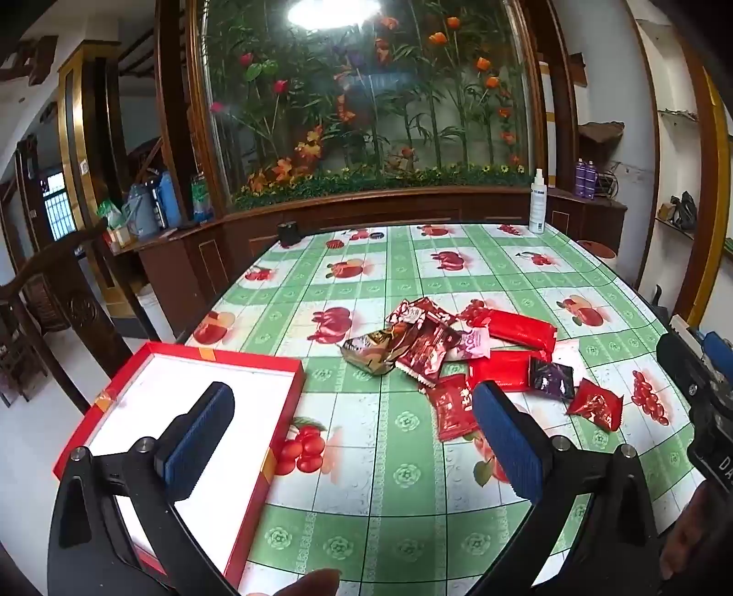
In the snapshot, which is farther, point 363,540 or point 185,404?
point 185,404

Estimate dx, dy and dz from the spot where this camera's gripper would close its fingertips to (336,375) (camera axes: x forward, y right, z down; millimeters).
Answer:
(189, -18, 52)

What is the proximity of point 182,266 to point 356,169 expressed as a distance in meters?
1.10

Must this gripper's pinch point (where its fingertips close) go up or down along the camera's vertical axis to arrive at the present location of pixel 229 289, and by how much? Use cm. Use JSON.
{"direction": "up", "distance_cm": 5.7}

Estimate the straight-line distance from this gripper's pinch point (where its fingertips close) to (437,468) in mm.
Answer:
149

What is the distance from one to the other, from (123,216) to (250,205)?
0.93 meters

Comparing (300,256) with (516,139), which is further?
(516,139)

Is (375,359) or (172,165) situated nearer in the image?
(375,359)

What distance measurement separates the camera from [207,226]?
4.547 ft

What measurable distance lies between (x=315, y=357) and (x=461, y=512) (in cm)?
25.0

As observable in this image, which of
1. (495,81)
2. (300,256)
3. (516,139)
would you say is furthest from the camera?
(516,139)

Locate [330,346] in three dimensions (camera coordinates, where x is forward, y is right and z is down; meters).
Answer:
(0.366, -0.028, 0.060)

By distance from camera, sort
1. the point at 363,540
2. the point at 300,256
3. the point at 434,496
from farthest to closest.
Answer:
the point at 300,256, the point at 434,496, the point at 363,540

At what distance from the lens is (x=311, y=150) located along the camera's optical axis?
126.2 centimetres

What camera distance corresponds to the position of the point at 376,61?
1011 millimetres

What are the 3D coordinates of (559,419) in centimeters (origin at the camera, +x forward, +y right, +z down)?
(20.9, 20.9, 12.0)

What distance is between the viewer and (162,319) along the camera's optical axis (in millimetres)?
1755

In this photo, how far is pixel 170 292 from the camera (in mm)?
1510

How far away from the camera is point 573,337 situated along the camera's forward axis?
0.976 ft

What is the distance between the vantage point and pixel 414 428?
24.4 centimetres

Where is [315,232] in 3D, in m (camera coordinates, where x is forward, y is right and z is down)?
(0.807, -0.107, -0.200)

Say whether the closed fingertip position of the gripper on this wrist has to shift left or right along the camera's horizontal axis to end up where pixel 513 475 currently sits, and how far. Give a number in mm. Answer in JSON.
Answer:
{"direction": "right", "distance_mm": 50}

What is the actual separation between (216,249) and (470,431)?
157.7 centimetres

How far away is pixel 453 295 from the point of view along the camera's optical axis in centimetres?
42.9

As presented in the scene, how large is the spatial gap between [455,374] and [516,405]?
77 millimetres

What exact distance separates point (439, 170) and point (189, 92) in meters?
1.57

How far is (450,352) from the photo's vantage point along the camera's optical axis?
0.29m
